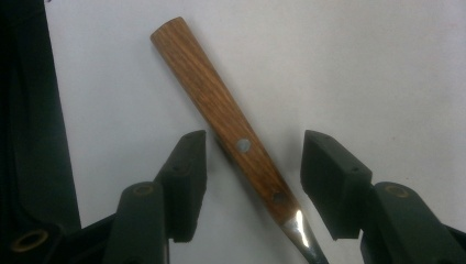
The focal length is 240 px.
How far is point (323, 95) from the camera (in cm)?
11.5
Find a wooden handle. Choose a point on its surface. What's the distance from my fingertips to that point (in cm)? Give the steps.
Where the fingertips would meet: pixel (251, 146), depth ≈ 11.2 cm
Wooden handle: pixel (174, 40), depth ≈ 10.2 cm
Forward = object depth - fingertip depth = 10.2 - 11.2 = -1.0 cm
Right of the fingertips ≈ -3.4 cm
Down from the fingertips ≈ -4.6 cm
Straight-line distance = √(forward² + right² + down²) = √((-1.0)² + (-3.4)² + (-4.6)²) = 5.8 cm
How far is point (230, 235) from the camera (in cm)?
11.9
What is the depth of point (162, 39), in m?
0.103
